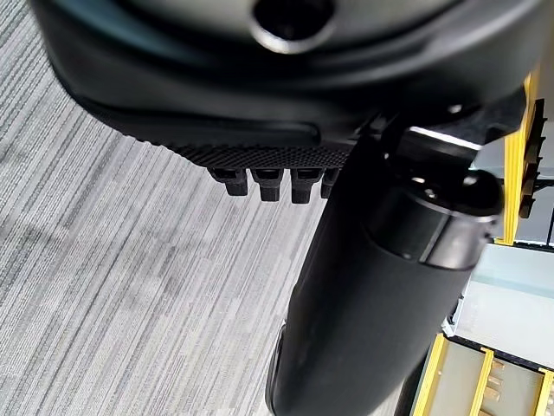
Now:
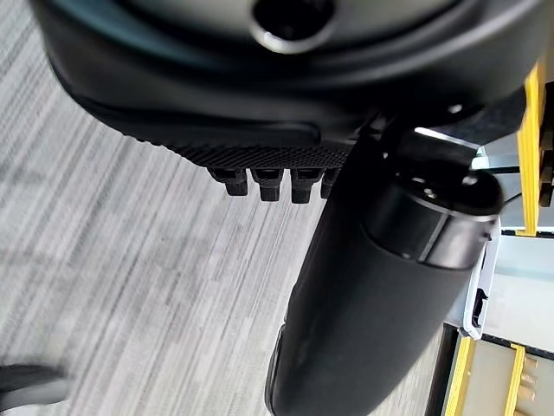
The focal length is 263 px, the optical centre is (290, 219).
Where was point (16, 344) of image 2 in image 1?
[8, 300]
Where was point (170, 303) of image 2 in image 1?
[162, 276]
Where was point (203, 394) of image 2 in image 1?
[188, 369]
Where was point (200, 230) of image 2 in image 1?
[197, 208]
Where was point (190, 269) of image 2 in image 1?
[183, 245]
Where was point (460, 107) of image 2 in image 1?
on the gripper
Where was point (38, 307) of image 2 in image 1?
[33, 265]
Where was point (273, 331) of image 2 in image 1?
[259, 314]
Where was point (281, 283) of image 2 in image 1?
[271, 269]
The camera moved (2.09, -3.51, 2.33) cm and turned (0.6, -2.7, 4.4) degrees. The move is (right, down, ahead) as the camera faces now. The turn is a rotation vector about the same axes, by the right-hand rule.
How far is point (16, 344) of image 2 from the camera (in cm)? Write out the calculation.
Same point in image 1: (8, 300)
Lens distortion: too large to triangulate
Depth ≈ 46.0 cm
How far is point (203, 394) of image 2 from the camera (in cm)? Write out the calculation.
Same point in image 1: (188, 369)
Lens distortion: small
With the camera's turn undone = (188, 369) rotated by (-0.6, 2.7, -4.4) degrees = (213, 377)
Disparity in y = 377 − 394 = -17 px
Pixels from centre = 377 − 219 = 158 px
Depth = (focal length × move down − pixels from centre × move ahead) ÷ disparity = (263 × (-3.51) − 158 × 2.33) ÷ (-17) = (-923.13 − 368.14) ÷ (-17) = -1291.27 ÷ (-17) = 76.0 cm
